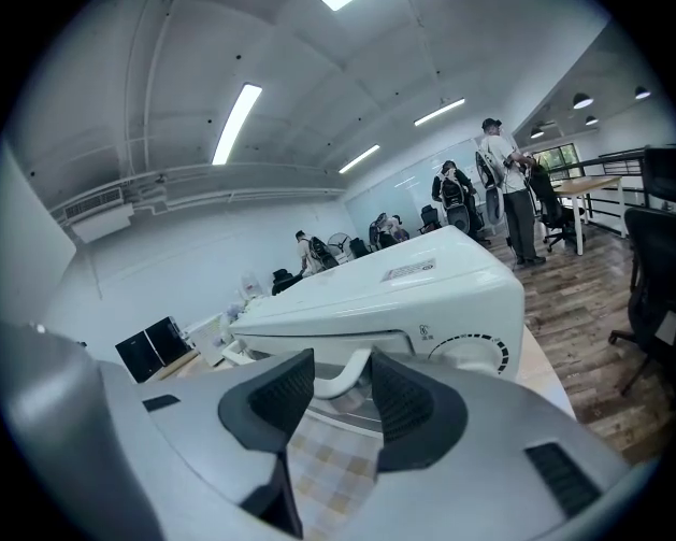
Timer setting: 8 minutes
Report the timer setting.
The timer is set to 8 minutes.

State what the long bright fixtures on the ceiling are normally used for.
They are used to light up the room.

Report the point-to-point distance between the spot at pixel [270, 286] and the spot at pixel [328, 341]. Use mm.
3613 millimeters.

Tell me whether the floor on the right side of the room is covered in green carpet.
No, the floor there has a brown wood-plank look.

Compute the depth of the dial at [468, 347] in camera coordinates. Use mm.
76 millimeters.

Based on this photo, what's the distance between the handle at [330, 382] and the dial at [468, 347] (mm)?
90 millimeters.

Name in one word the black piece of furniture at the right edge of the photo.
Chair

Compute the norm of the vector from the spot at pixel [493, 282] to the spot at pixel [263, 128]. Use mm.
4248 millimeters.

